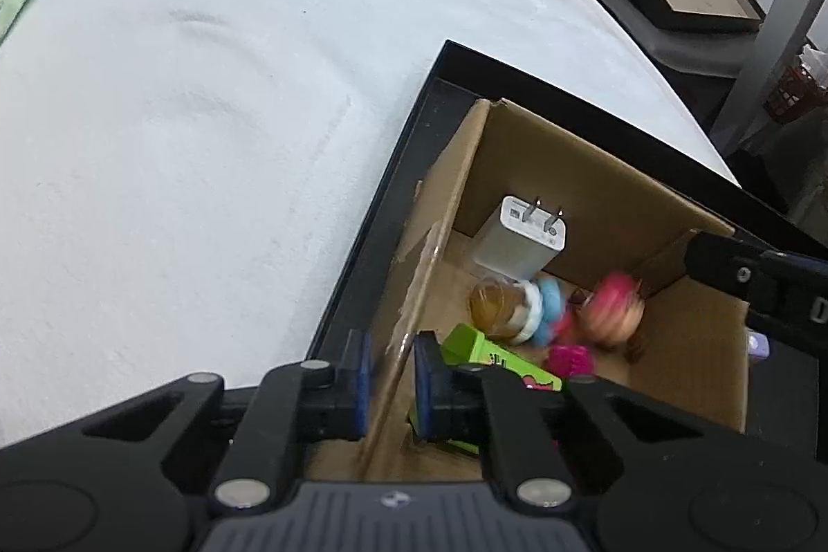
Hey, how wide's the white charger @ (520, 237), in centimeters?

3.8 centimeters.

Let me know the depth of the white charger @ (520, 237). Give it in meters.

0.241 meters.

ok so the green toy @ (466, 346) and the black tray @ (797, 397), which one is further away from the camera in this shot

The black tray.

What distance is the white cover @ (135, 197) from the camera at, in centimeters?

25.5 centimeters.

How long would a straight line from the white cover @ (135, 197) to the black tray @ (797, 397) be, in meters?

0.491 meters.

